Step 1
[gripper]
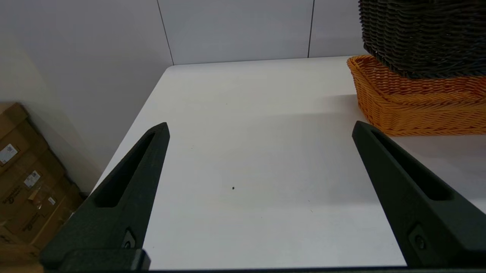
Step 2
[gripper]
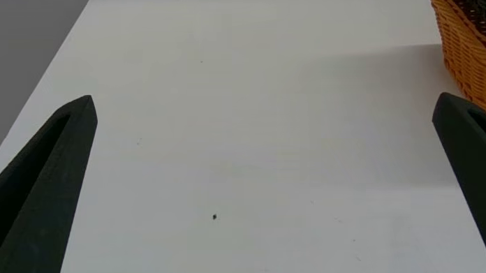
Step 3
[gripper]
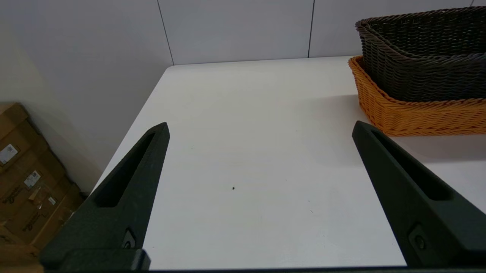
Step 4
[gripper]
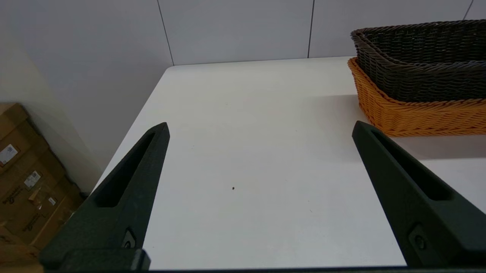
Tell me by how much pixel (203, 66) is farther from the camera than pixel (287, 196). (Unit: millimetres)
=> 337 mm
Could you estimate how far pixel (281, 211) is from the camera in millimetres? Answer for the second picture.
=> 368 mm
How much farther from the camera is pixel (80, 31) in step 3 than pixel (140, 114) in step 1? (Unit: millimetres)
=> 105 mm
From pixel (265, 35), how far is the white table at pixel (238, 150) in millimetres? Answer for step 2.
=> 212 mm
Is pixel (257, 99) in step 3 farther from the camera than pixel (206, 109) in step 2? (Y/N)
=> Y
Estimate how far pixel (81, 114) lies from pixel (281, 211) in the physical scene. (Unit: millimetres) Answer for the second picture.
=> 276 mm
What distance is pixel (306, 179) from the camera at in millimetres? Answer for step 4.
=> 373 mm
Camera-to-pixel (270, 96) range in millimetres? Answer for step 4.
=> 554 mm
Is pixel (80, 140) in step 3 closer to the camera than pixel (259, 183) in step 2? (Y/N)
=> N
